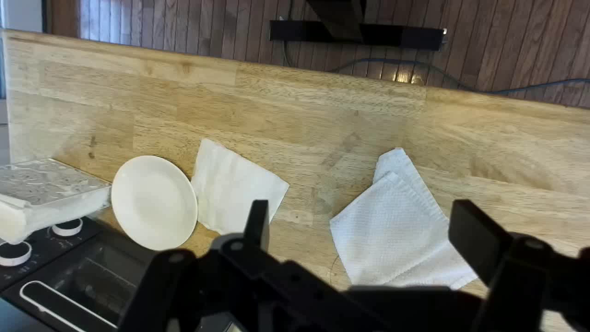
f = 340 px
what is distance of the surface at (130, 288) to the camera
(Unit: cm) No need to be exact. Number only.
52
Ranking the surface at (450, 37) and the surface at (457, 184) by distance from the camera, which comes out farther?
surface at (450, 37)
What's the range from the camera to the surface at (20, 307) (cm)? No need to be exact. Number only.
44
